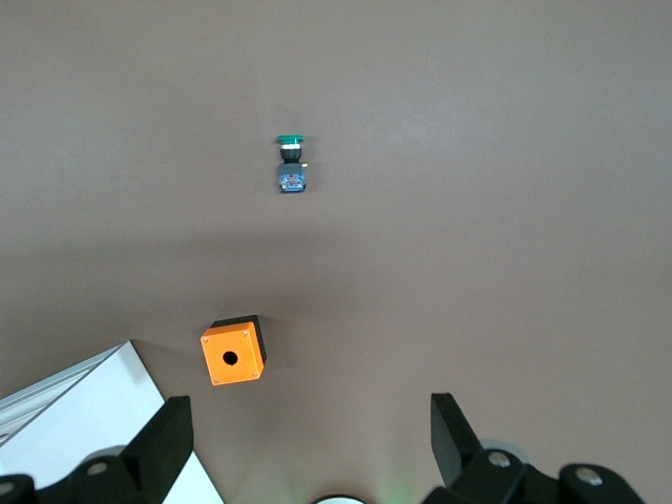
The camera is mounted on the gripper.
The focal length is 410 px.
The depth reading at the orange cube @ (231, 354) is 59.7 centimetres.
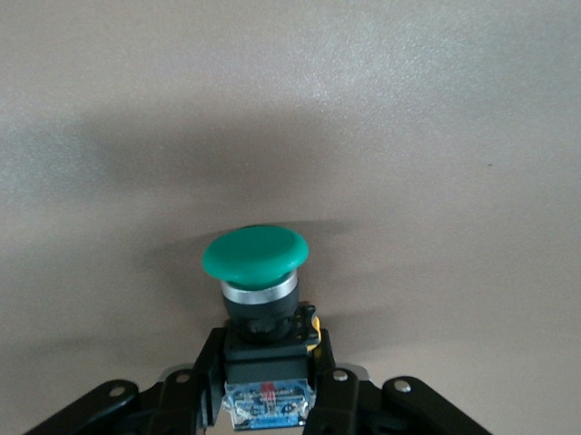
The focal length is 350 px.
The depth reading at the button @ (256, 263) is 12.2 centimetres.
